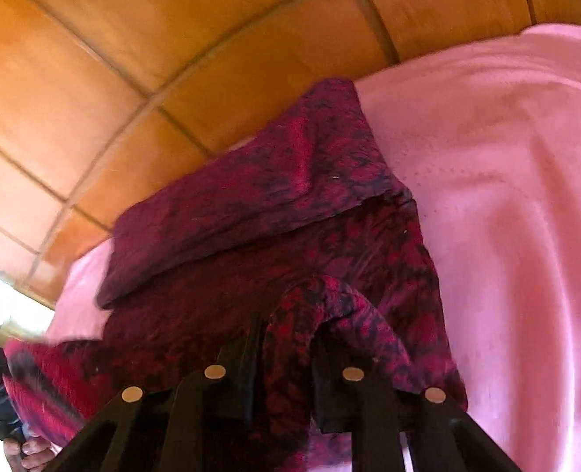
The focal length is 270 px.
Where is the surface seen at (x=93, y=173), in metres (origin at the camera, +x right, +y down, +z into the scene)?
(-0.455, -0.156, 0.494)

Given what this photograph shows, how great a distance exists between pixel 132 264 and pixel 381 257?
25.7 centimetres

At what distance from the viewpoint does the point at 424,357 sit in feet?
0.342

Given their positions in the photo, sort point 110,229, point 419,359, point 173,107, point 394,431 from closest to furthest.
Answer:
1. point 394,431
2. point 419,359
3. point 173,107
4. point 110,229

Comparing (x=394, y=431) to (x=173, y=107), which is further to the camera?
(x=173, y=107)

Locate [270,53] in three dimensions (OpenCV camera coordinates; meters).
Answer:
(-0.029, -0.301, 0.369)

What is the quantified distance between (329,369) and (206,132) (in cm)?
49.8

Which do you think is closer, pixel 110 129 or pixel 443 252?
pixel 443 252

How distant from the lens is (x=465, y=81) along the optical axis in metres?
0.213

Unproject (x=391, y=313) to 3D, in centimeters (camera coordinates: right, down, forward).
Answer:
(5.0, 3.7, 12.2)

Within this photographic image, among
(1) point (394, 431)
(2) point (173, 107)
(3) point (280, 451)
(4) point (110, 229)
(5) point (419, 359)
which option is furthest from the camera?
(4) point (110, 229)

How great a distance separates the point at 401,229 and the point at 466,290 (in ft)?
0.172

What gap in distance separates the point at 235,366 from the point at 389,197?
0.450 ft

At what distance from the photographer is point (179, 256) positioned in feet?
0.768

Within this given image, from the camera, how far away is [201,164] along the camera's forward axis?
53.2cm

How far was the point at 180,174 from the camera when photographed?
0.545m

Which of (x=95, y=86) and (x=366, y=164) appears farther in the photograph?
(x=95, y=86)

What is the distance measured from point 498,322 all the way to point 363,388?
0.095m

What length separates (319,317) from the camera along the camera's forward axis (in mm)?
102

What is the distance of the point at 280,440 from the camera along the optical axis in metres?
0.075

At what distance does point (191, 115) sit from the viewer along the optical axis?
1.457ft

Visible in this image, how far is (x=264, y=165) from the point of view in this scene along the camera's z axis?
23.3cm
